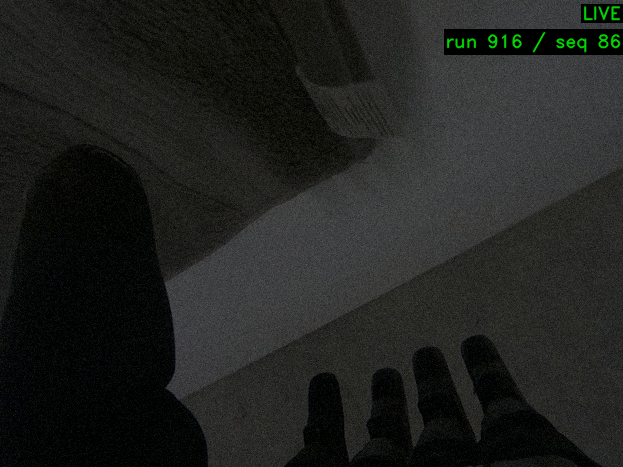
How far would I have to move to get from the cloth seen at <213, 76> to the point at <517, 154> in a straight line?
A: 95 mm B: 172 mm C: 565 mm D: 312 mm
D
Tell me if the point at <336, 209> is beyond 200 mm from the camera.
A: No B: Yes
B
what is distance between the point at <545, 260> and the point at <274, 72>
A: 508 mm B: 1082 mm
A
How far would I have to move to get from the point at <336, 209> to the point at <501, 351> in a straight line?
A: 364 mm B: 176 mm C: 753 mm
A
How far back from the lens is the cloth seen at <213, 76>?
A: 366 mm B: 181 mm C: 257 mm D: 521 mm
B
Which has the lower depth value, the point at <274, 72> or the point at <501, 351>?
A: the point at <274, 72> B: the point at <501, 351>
A
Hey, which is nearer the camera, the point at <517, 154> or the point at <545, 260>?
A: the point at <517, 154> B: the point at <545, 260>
A
